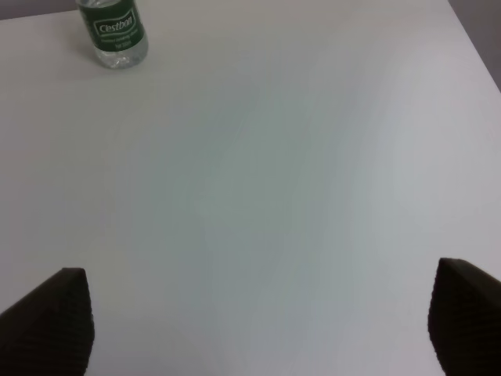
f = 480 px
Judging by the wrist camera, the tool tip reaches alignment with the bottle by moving up.
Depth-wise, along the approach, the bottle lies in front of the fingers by 37.6 cm.
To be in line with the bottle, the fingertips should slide 12.0 cm to the left.
